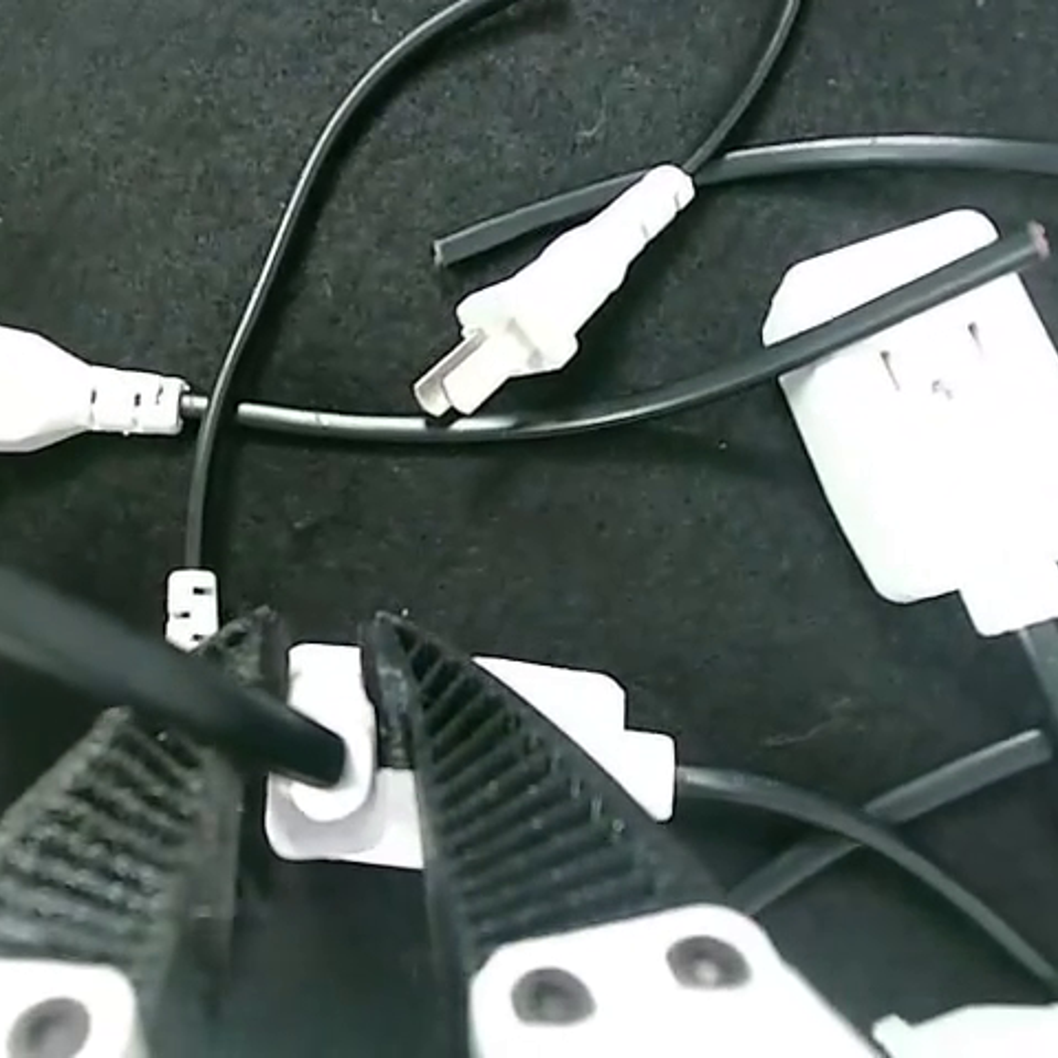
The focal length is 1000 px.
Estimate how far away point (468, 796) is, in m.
0.10
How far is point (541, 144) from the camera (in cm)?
16.8
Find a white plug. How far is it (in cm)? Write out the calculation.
Pixel: (16, 395)
Endpoints: (1, 450), (41, 336)
Size in pixels = √((41 − 1)² + (450 − 336)²) = 121 px
True size ≈ 2.0 cm
Distance from the camera = focal length × true size / size in pixels = 1000 × 2.0 / 121 = 16.5 cm
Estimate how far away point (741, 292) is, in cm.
16.0
